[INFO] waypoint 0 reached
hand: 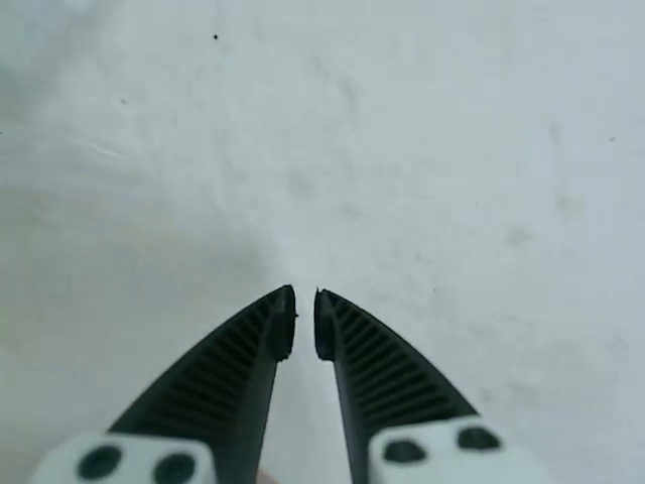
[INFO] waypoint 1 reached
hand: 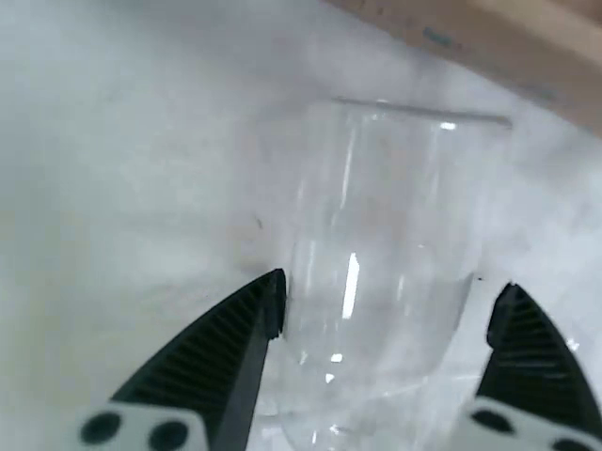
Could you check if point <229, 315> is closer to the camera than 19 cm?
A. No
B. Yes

B

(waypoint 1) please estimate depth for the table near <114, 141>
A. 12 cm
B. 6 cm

A

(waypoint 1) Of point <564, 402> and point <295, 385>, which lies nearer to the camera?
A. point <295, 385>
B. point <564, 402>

B

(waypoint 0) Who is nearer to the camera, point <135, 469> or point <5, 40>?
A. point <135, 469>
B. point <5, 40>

A

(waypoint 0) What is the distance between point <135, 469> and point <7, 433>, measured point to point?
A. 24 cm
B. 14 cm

B

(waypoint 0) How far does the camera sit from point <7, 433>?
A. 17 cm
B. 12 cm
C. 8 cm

A

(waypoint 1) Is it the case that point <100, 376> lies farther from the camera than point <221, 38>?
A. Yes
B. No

A

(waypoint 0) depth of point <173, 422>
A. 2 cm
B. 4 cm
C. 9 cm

C

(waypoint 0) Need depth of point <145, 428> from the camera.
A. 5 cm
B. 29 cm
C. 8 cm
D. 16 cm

C

